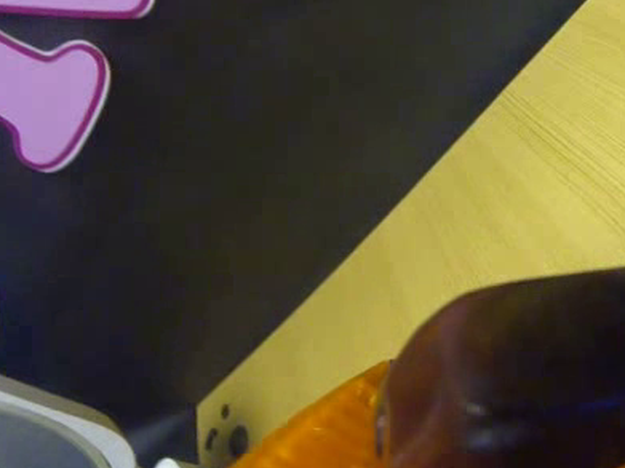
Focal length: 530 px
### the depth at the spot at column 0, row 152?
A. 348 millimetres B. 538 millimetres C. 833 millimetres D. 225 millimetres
A

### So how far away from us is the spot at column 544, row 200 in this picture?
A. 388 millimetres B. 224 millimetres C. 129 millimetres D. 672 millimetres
A

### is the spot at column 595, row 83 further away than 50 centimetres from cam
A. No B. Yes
A

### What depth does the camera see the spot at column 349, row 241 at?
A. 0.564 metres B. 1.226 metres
A

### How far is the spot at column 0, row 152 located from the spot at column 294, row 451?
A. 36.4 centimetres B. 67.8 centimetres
A

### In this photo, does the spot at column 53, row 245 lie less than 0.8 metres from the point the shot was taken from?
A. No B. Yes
B

